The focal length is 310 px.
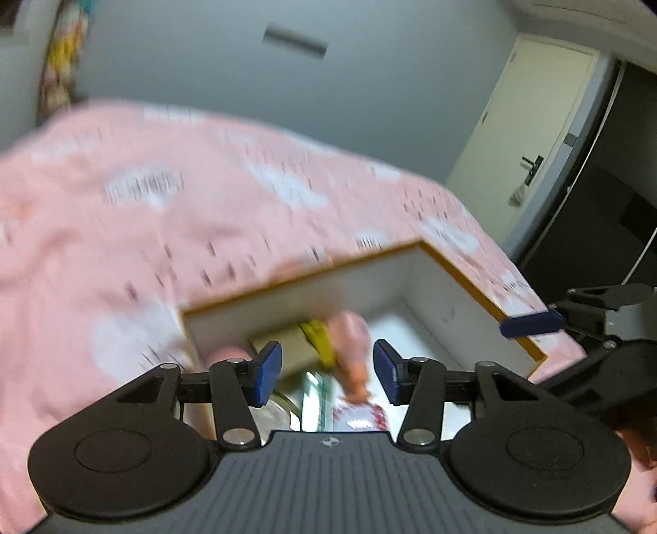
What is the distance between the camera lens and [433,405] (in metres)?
0.075

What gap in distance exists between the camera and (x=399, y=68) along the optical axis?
6.019ft

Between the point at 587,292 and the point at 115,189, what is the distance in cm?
70.0

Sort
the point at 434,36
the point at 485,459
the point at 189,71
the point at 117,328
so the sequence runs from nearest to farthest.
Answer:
the point at 485,459
the point at 117,328
the point at 189,71
the point at 434,36

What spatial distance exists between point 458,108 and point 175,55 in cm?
219.1

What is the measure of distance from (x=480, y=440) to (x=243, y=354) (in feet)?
0.942

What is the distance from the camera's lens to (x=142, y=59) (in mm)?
1302

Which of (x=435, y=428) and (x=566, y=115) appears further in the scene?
(x=566, y=115)

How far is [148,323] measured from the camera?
283 millimetres

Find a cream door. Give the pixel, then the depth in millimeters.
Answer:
(530, 123), 1807 millimeters

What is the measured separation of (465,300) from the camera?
1.216ft

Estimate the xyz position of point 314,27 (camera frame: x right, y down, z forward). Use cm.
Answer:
(-10.0, -161.5, 151.9)

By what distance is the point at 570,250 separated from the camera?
5.270 ft

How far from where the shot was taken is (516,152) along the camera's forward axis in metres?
1.961

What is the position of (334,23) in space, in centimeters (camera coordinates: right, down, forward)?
(3.2, -166.4, 152.3)

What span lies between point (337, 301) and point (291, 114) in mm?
1925

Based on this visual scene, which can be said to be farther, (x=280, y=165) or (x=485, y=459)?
(x=280, y=165)

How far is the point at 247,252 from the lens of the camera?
412 mm
